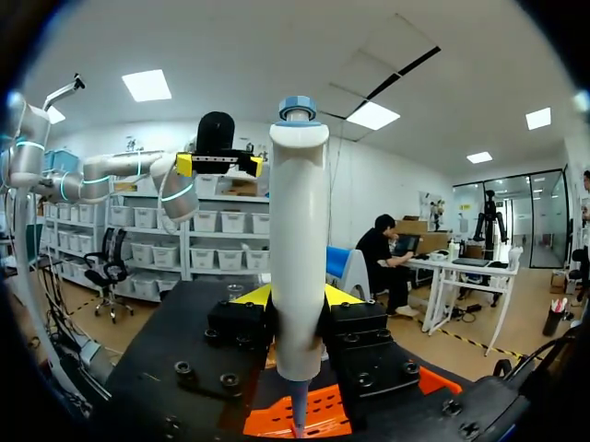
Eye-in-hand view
Out of the surface at 417,114 and the surface at 379,174, the one further from the camera is the surface at 379,174.
Relative to the camera, the surface at 336,166 sits at a depth of 3.15 m.
Between the surface at 380,180 and the surface at 203,330, the one that comes first in depth is the surface at 203,330.
The surface at 254,90 appears at a camera distance of 1.97 m.
The Euclidean distance from the surface at 254,90 to the surface at 379,174 measures 2.67 m.
Along the camera's viewing axis, the surface at 314,90 is 1.97 m out.
